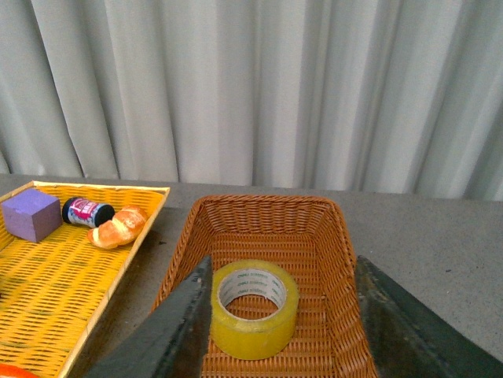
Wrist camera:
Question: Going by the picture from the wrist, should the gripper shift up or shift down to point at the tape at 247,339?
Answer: Down.

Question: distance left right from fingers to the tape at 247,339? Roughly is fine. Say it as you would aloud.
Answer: Left fourteen millimetres.

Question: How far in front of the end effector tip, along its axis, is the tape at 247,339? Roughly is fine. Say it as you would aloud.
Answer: One hundred thirty-seven millimetres.

